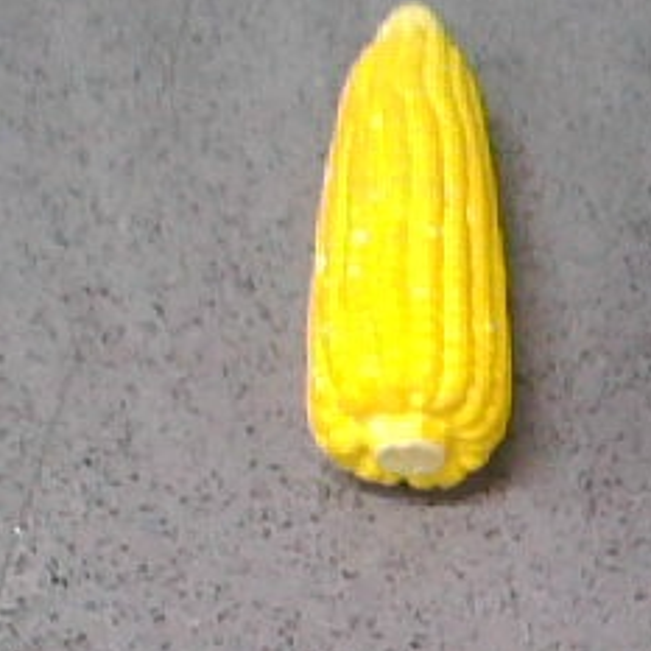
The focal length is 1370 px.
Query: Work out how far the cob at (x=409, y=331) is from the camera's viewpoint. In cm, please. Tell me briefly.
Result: The distance from the camera to the cob at (x=409, y=331) is 32.8 centimeters.
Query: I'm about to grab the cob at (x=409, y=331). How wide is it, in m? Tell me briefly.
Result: To fit around the cob at (x=409, y=331), the fingers should spread 0.048 meters.
